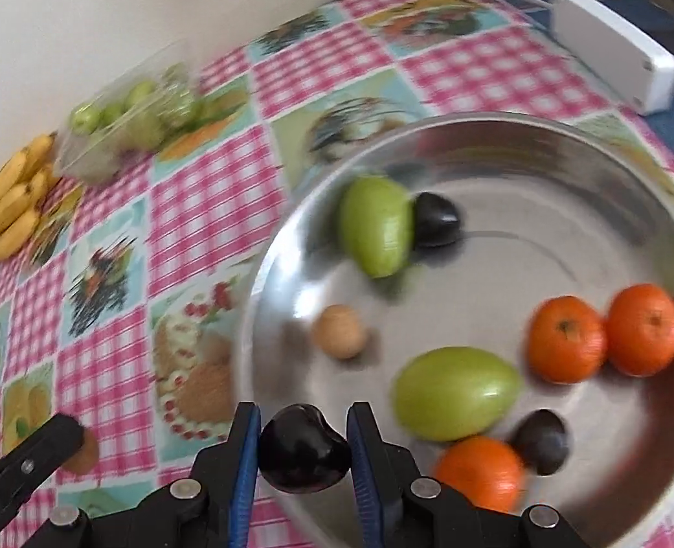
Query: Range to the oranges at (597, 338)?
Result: about 0.132 m
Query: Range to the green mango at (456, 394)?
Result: about 0.141 m
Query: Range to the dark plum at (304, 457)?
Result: about 0.100 m
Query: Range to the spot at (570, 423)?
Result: about 0.145 m
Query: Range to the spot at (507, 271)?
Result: about 0.189 m
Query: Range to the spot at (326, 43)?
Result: about 0.351 m
